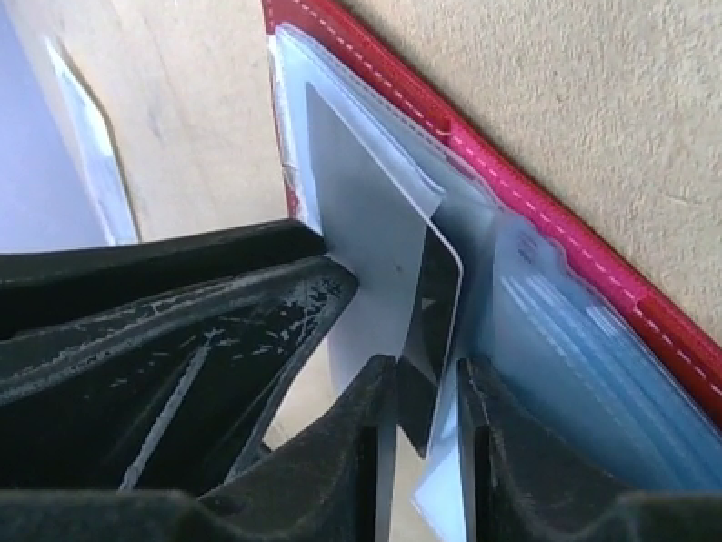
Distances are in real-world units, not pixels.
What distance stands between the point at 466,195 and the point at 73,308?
0.328 ft

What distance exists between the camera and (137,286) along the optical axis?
0.566 feet

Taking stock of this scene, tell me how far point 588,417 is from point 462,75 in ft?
0.193

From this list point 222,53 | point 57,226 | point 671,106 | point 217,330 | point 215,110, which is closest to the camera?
point 671,106

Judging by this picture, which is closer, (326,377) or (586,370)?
(586,370)

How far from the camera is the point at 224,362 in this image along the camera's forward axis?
0.161 metres

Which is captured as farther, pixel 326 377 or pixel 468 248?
pixel 326 377

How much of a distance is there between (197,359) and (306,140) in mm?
53

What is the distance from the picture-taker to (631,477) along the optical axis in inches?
3.94

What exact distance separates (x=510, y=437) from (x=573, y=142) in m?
0.043

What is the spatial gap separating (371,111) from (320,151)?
29mm

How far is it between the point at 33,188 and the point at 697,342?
646mm

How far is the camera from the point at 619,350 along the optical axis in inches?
3.85

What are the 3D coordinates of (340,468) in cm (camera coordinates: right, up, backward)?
(-0.2, -2.4, -8.7)

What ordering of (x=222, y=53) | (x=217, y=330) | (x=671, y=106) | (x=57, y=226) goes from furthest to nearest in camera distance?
(x=57, y=226) → (x=222, y=53) → (x=217, y=330) → (x=671, y=106)

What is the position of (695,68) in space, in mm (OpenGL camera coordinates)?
(39, 23, -79)

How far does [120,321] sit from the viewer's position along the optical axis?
0.487 ft

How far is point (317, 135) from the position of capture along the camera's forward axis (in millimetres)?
153

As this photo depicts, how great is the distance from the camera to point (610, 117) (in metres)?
0.094

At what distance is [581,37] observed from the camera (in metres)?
0.093

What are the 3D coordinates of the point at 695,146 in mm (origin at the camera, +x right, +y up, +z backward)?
(41, 15, -83)

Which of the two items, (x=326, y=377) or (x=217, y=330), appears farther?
(x=326, y=377)

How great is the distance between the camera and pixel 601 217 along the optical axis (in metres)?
0.102
